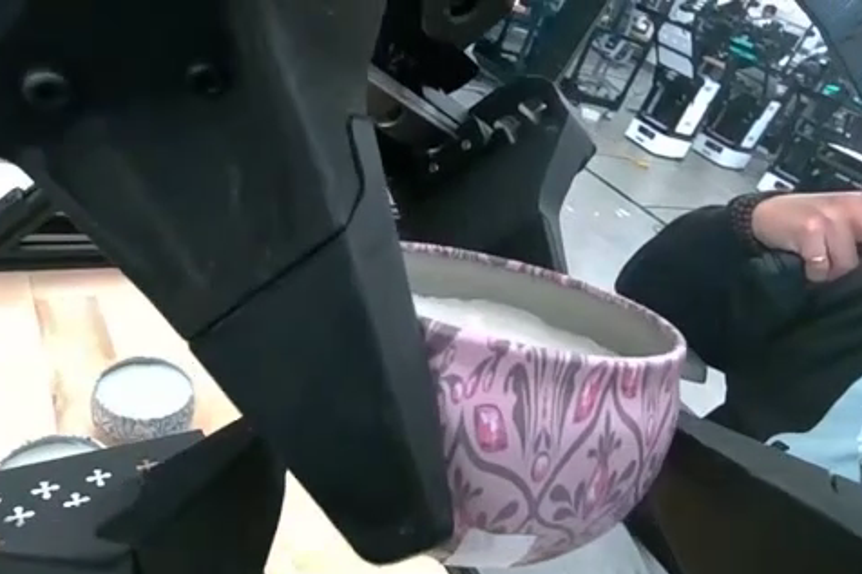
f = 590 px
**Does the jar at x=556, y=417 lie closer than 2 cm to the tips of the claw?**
No

